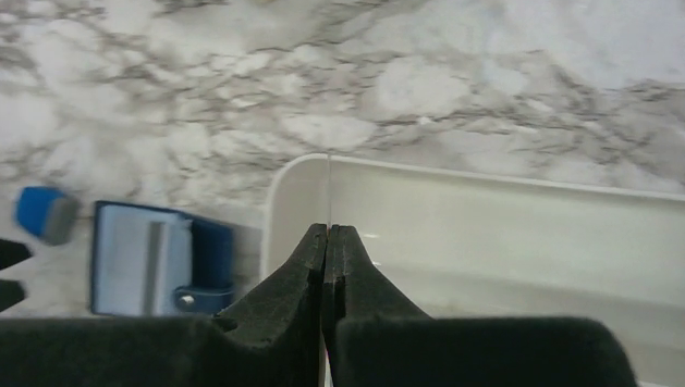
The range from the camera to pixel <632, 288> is 30.4 centimeters.
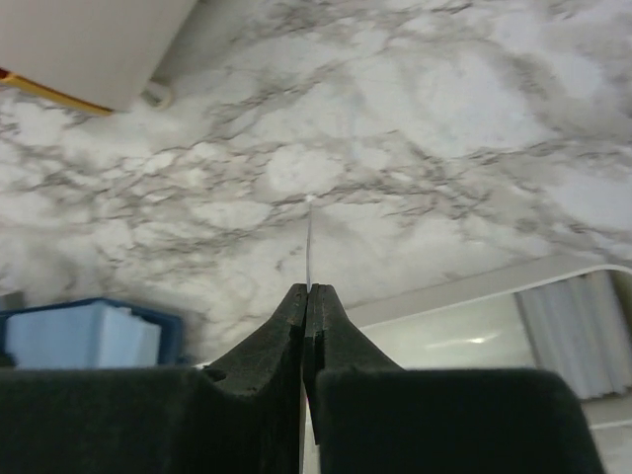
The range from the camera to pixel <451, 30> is 33.6 centimeters.
